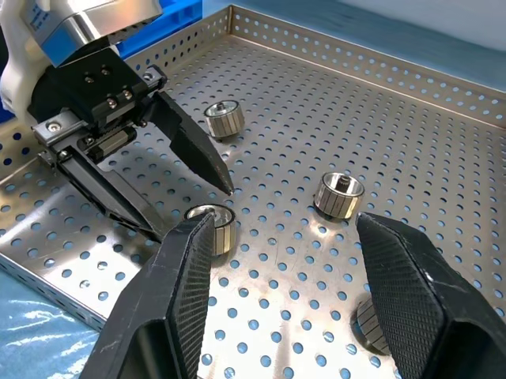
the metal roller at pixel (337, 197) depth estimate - 24 centimetres
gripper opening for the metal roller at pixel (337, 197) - 3 centimetres
